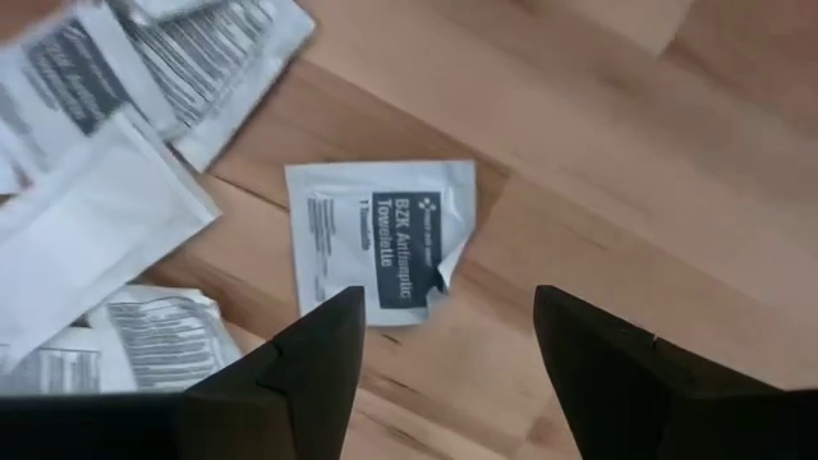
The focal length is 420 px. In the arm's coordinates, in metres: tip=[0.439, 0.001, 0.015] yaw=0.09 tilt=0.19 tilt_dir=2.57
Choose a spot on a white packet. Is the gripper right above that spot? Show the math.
White packet: at (381, 215)
Where the gripper would land: (460, 275)
Offset right in the picture ≈ -0.023 m
Offset up in the picture ≈ 0.018 m
Picture right, in the arm's axes = (cos(yaw), sin(yaw)) = (cos(0.09), sin(0.09)) = (0.996, 0.090)
Picture up, in the arm's axes = (-sin(yaw), cos(yaw)) = (-0.090, 0.996)
Move = offset right * picture right + offset up * picture up = -0.023 * (0.996, 0.090) + 0.018 * (-0.090, 0.996) = (-0.025, 0.016) m
New position = tip + move = (0.439, 0.001) + (-0.025, 0.016) = (0.414, 0.017) m
Distance to move = sqrt((-0.025)^2 + 0.016^2) = 0.030 m
Lined up (within 0.02 m)? 0.030 >= 0.02, so no
